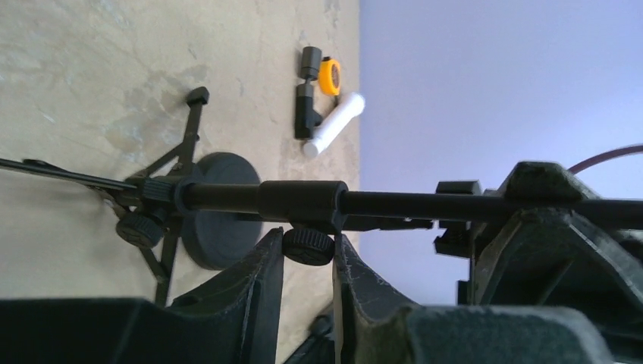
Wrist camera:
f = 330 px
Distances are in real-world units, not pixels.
[request] How far does point column 563, row 20 sit from point column 599, row 280?
[reply] Around 29.0 inches.
[request] So how far away from us is point column 491, row 230 in this picture?
[reply] 5.7 inches.
[request] I want to know how far point column 599, row 280 is from the camera.
[reply] 5.5 inches from the camera.
[request] Please determine how far apart point column 603, row 302 and point column 491, row 230 are.
[reply] Estimated: 2.5 inches.
[request] Work out how far point column 603, row 302 is from the camera's viewpoint.
[reply] Approximately 5.8 inches.
[request] How far do you reckon point column 205, row 256 is from point column 254, row 163?
[reply] 4.9 inches
[request] whether point column 254, row 163 is farther from the viewer than point column 205, row 256
[reply] yes
